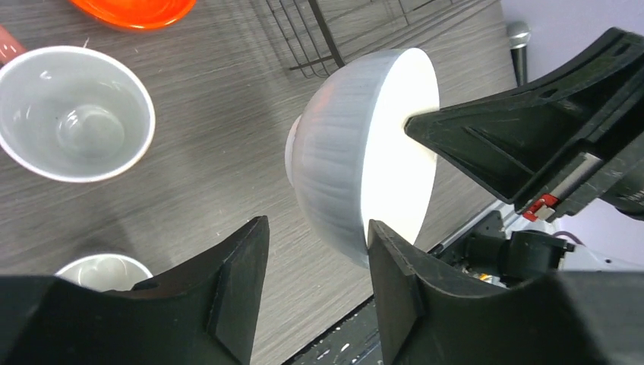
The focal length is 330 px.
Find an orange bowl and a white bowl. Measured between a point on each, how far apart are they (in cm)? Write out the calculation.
Orange bowl: at (128, 14), depth: about 26.5 cm
White bowl: at (361, 170), depth: about 13.1 cm
Offset in the image plane: about 21.8 cm
Depth offset = 26.5 - 13.1 = 13.4 cm
Total distance = sqrt(offset in the image plane^2 + depth offset^2) = sqrt(21.8^2 + 13.4^2) = 25.6 cm
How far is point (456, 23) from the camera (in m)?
0.54
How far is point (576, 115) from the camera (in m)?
0.17
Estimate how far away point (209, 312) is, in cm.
7.1
